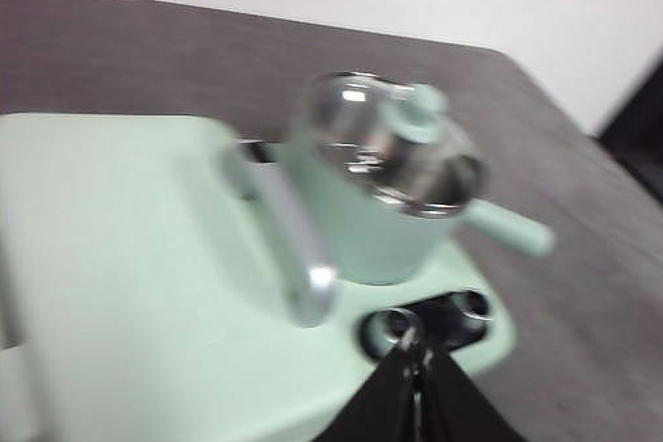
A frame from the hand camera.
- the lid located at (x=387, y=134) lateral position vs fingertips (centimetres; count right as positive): -2.3
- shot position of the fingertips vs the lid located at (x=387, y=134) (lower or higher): lower
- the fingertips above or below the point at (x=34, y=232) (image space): below
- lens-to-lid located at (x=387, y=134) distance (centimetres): 44.5
